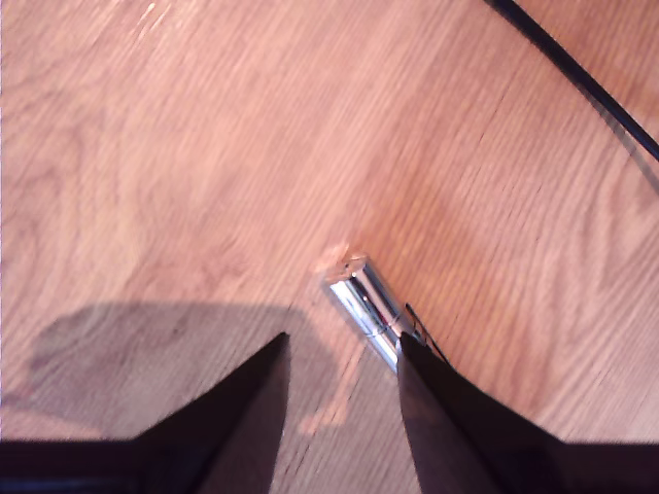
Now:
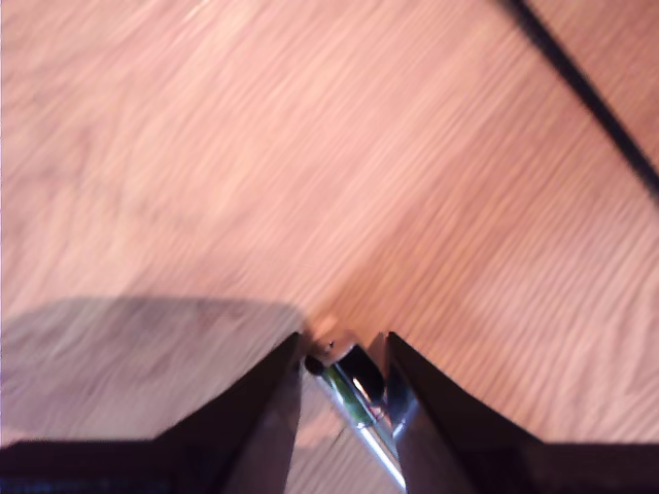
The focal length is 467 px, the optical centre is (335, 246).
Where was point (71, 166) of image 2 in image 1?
[69, 162]
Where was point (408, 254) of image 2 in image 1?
[381, 196]
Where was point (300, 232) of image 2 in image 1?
[281, 190]
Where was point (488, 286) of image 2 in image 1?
[458, 213]
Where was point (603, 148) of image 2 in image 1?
[543, 71]
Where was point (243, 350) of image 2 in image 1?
[250, 303]
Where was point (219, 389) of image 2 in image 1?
[236, 340]
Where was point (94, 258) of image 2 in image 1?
[104, 241]
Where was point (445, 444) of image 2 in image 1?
on the gripper
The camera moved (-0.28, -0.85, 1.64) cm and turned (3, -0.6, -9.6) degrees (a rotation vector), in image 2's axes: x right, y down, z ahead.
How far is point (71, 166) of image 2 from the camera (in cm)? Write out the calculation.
Match in image 1: (69, 162)
Lens distortion: small
Corrected for the turn = (69, 162) rotated by (-3, 0.6, 9.6) degrees = (94, 145)
Shift in x = 94 - 71 = 23 px
Pixels from centre = 94 - 335 = -241 px
Depth = (focal length × move right - pixels from centre × move ahead) / shift = (467 × (-0.28) - (-241) × 1.64) / 23 = (-130.76 - (-395.24)) / 23 = 264.48 / 23 = 11.5 cm
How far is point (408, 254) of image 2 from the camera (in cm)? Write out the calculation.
Match in image 1: (381, 196)
Lens distortion: small
Corrected for the turn = (381, 196) rotated by (-3, 0.6, 9.6) degrees = (391, 229)
Shift in y = 229 - 254 = -25 px
Pixels from centre = 229 - 246 = -17 px
Depth = (focal length × move down - pixels from centre × move ahead) / shift = (467 × (-0.85) - (-17) × 1.64) / (-25) = (-396.95 - (-27.88)) / (-25) = -369.07 / (-25) = 14.8 cm
